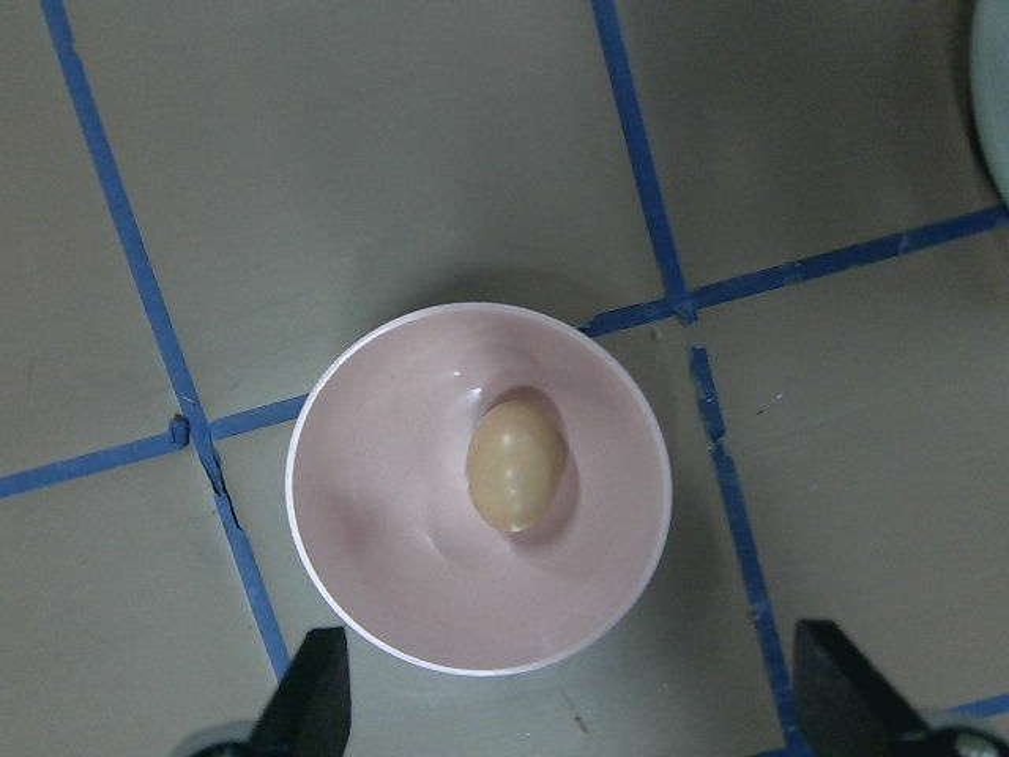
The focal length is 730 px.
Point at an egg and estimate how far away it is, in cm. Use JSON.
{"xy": [516, 456], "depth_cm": 31.1}
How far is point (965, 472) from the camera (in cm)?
35.0
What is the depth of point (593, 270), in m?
0.339
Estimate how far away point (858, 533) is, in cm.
35.5
